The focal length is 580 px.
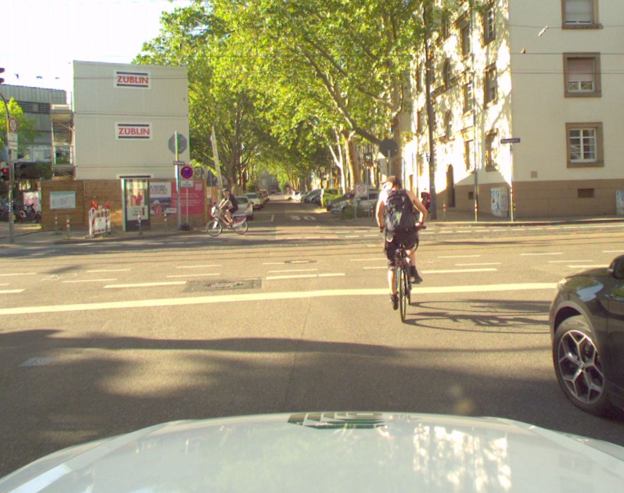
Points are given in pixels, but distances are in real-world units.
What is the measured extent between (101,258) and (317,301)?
9725 millimetres

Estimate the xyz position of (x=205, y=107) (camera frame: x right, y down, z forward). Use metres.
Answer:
(-13.11, -16.87, 69.74)

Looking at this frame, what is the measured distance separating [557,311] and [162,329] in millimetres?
4568

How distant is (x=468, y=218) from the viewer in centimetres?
2666

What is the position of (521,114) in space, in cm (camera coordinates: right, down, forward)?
(950, -594, 2563)

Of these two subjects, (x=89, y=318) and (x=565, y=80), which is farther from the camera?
(x=565, y=80)

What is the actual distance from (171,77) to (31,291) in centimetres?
2393

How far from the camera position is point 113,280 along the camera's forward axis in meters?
11.5

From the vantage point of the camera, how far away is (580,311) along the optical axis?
13.2 feet

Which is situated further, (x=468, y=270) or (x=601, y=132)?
(x=601, y=132)

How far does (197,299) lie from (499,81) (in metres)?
22.4

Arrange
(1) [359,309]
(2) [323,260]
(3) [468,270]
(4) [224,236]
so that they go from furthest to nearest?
(4) [224,236] → (2) [323,260] → (3) [468,270] → (1) [359,309]

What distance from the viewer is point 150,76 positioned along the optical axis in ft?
104

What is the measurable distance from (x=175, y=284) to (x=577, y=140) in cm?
2643

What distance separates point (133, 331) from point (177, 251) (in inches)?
414

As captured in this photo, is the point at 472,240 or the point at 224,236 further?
the point at 224,236

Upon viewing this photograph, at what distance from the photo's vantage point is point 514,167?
84.8 feet

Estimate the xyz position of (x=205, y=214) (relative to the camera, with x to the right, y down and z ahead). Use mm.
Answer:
(-5744, -1743, 31138)

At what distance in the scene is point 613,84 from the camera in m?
25.8

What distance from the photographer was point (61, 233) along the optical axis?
90.4ft

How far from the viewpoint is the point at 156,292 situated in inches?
388

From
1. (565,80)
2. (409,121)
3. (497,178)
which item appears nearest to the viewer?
(565,80)

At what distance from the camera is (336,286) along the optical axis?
9.66 meters
